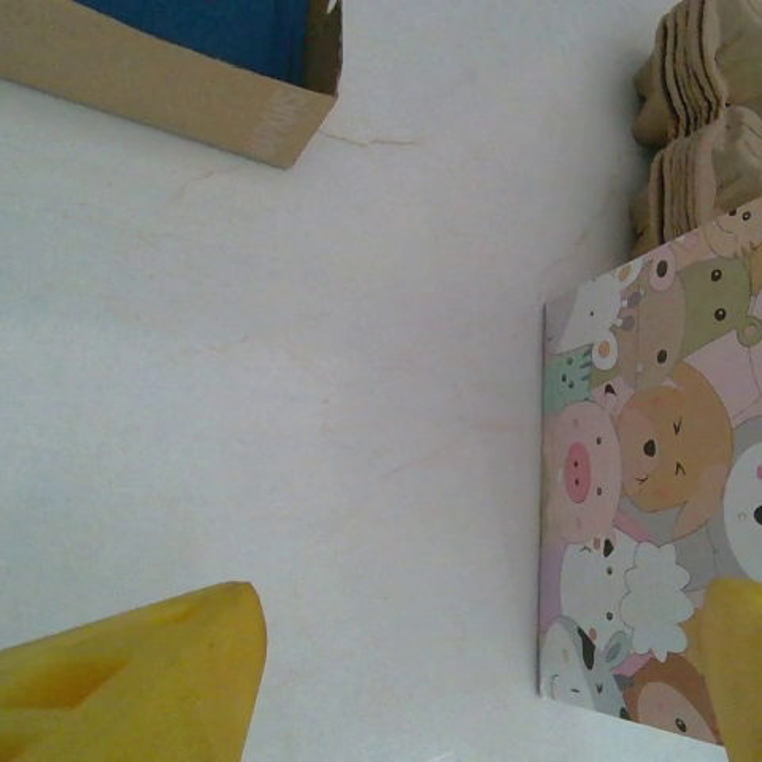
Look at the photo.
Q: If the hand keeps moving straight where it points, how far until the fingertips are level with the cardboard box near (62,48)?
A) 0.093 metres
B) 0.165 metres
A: B) 0.165 metres
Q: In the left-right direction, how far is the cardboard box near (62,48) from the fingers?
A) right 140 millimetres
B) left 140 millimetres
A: B) left 140 millimetres
